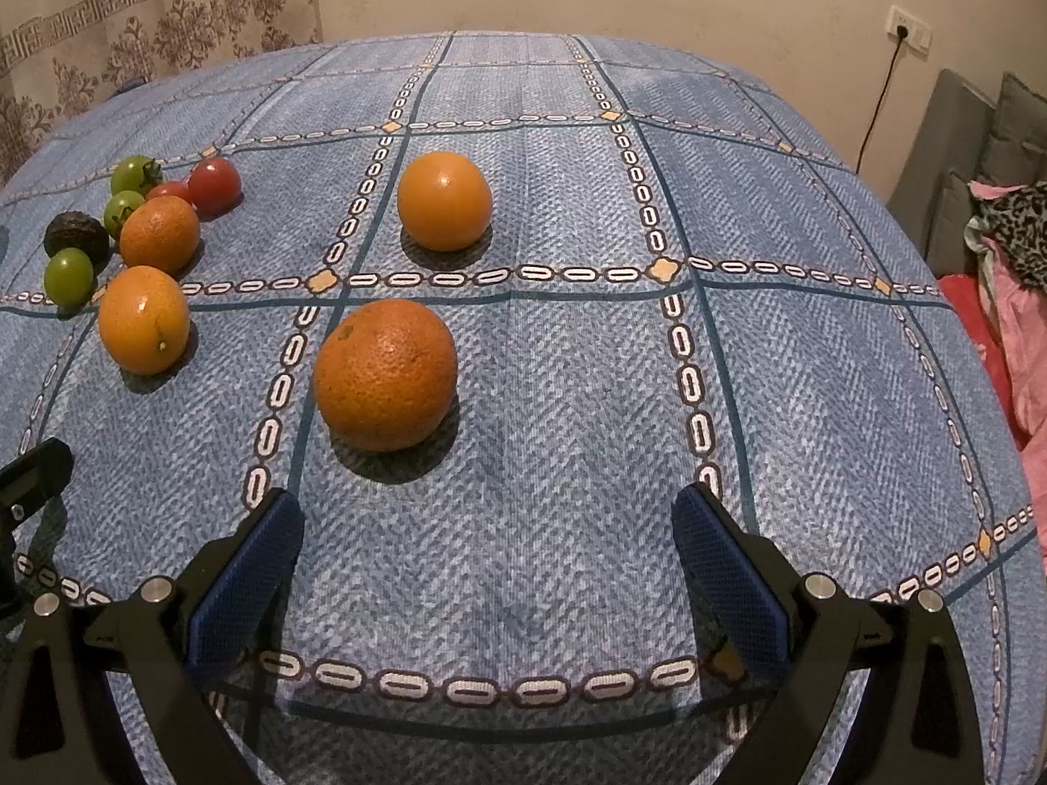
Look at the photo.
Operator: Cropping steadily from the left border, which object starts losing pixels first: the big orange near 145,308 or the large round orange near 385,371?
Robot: the big orange
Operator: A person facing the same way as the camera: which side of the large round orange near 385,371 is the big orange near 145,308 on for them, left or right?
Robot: left
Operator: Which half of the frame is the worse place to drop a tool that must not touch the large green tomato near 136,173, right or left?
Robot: left
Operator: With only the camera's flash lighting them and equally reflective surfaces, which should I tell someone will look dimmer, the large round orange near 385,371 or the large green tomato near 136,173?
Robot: the large green tomato
